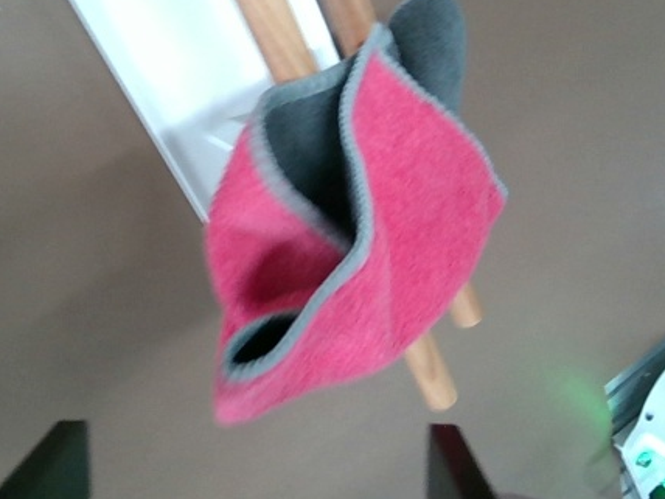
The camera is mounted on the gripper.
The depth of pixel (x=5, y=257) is 27.6cm.
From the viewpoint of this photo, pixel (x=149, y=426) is 34.7cm away.
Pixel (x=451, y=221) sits 19.2cm from the camera.
